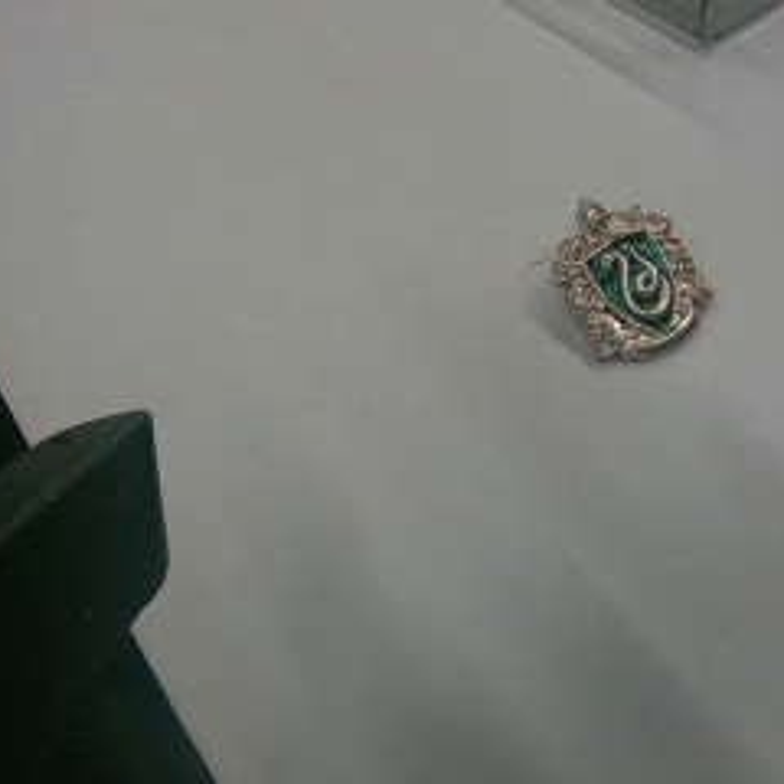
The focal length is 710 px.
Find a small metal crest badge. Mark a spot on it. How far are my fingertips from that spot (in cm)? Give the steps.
Where the fingertips would meet: pixel (499, 432), depth ≈ 11.2 cm
Small metal crest badge: pixel (628, 279), depth ≈ 16.2 cm
Forward = object depth − fingertip depth = 16.2 − 11.2 = 5.0 cm
Right of the fingertips ≈ 3.4 cm
Down from the fingertips ≈ -3.2 cm
Straight-line distance = √(forward² + right² + down²) = √(5.0² + 3.4² + (-3.2)²) = 6.8 cm
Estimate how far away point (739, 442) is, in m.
0.151
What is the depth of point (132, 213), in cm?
19.6
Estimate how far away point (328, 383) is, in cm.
16.4
